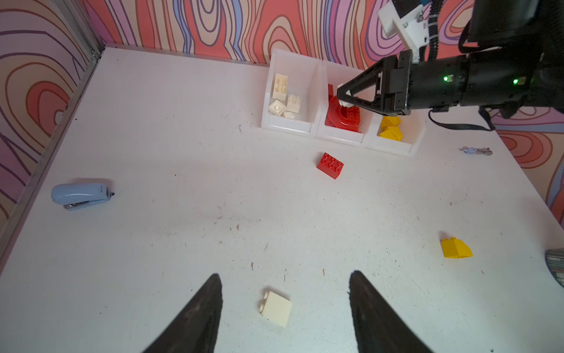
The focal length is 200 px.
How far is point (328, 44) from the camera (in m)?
0.549
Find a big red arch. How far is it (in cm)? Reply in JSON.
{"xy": [340, 118], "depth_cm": 45.2}
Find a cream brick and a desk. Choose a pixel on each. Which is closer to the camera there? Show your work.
Cream brick: at (276, 308), depth ≈ 28.8 cm
Desk: at (182, 153), depth ≈ 38.1 cm
Depths: 28.8 < 38.1
Closer to the camera: cream brick
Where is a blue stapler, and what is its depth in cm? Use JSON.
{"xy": [81, 196], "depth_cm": 28.6}
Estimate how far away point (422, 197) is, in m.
0.449
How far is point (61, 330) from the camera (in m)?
0.246
